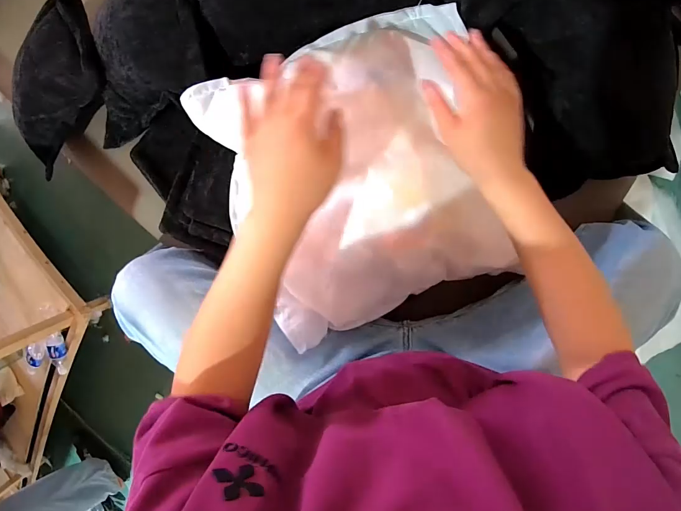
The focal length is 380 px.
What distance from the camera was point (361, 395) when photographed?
16.18 inches

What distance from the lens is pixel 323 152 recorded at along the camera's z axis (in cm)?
30.7

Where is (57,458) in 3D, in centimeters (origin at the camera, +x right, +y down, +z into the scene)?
(-134.7, 93.5, 123.8)

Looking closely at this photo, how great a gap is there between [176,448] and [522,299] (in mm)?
447

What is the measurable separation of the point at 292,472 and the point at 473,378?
226 millimetres

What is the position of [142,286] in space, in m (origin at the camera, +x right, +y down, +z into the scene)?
(-0.271, 0.039, 0.471)

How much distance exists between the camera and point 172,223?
0.547 m

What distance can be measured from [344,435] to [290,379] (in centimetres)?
17.9

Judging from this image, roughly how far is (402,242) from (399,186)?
6.1 cm

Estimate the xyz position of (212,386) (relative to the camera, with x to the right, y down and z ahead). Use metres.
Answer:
(-0.117, 0.119, 0.321)

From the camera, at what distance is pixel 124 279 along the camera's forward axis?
1.599 ft

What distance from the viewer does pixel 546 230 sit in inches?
12.90

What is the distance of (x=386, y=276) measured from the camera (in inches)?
17.64

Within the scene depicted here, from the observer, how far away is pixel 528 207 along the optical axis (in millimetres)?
328

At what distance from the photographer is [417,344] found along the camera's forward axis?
509mm

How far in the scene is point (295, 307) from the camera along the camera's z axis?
48.0cm

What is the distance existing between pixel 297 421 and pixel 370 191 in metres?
0.251
